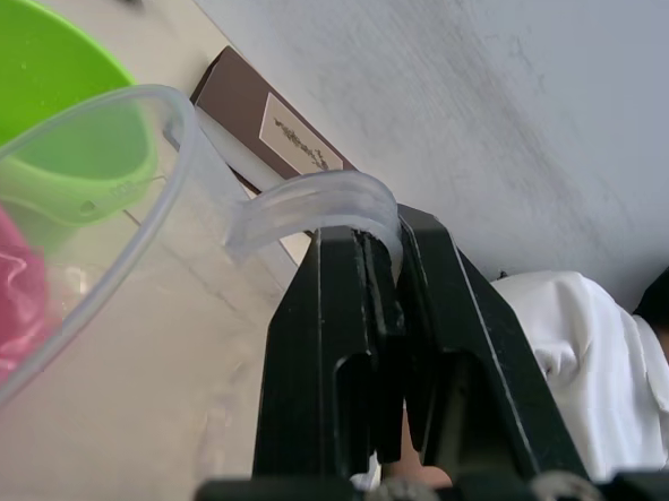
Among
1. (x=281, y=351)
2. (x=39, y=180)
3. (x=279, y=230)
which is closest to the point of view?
(x=281, y=351)

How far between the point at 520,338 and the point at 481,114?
68.8 cm

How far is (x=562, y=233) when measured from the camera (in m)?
0.769

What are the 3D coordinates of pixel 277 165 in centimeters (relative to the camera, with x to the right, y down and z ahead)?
(-6.3, -9.4, 49.0)

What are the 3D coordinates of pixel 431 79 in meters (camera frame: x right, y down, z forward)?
(0.146, -0.257, 0.661)

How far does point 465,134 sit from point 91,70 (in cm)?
57.5

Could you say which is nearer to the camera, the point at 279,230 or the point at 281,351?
the point at 281,351

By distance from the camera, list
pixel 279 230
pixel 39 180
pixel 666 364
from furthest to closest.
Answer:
pixel 666 364
pixel 39 180
pixel 279 230

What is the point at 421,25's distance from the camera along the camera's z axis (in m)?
0.624

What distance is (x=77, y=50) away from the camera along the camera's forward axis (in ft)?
0.770

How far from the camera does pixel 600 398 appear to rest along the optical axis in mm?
572

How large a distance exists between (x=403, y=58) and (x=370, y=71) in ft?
0.169

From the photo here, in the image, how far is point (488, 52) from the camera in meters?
0.629

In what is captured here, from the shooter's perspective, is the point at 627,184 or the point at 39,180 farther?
the point at 627,184

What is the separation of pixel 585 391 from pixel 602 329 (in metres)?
0.098

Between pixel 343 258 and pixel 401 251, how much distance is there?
0.011 meters

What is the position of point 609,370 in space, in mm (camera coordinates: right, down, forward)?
(372, 162, 600)

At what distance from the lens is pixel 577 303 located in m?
0.613

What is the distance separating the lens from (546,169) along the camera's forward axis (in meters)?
0.717

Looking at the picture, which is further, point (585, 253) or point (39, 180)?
point (585, 253)

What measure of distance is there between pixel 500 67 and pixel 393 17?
172 mm

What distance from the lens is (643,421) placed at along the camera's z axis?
1.924 ft

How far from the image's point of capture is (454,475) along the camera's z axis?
66 millimetres
